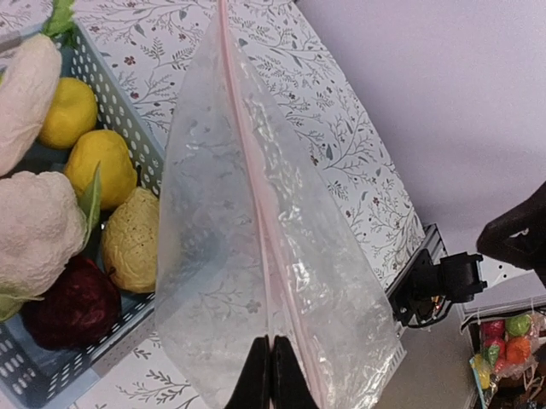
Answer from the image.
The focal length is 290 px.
From the lens, point (450, 245) is about 25 inches away.
The depth at point (502, 273) is 14 inches.
A straight line from point (456, 307) to point (502, 273) would be 13 inches long.
Looking at point (46, 293) and point (97, 142), what sits nearer the lens is point (46, 293).
Of the two, point (485, 267) and point (388, 183), the one nearest the camera is point (485, 267).
In the real scene, point (388, 183) and point (485, 267) are separated by 11 inches, point to point.
